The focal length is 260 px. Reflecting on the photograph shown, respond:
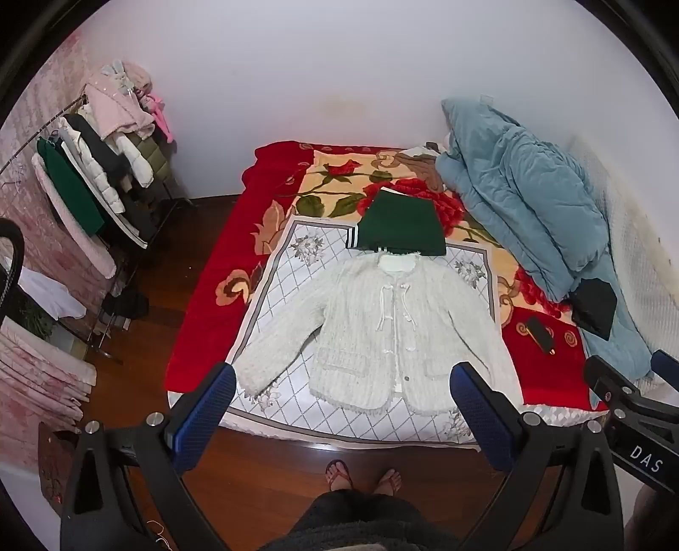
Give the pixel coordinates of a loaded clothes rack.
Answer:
(97, 178)

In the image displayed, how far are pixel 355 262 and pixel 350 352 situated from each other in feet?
1.073

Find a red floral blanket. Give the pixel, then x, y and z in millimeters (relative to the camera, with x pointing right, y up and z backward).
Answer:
(212, 262), at (-502, 96, -921)

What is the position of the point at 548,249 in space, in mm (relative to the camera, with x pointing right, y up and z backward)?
(822, 155, -789)

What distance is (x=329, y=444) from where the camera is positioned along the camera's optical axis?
2.098ft

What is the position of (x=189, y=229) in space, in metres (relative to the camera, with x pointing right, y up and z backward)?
(-1.134, 0.434, -1.664)

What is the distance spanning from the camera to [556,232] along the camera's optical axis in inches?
29.10

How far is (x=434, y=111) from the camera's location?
111.0 centimetres

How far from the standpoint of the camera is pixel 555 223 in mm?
731

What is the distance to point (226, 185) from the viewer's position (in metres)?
1.697

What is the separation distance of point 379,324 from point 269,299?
36.8cm

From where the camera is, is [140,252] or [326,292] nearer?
[326,292]

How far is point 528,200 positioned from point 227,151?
1.746 m

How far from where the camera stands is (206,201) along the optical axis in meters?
1.809

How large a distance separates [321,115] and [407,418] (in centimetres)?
148.2

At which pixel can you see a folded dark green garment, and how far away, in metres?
(401, 224), 0.917 metres

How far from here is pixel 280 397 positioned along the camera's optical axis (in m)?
0.658

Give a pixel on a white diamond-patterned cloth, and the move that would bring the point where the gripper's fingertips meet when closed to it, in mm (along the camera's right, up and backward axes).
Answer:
(280, 271), offset (-218, 94, -774)

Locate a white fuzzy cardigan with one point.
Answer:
(382, 330)

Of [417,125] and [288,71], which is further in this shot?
[417,125]

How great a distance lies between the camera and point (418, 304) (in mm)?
815

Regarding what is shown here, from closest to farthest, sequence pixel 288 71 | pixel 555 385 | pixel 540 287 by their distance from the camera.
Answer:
pixel 555 385 → pixel 540 287 → pixel 288 71
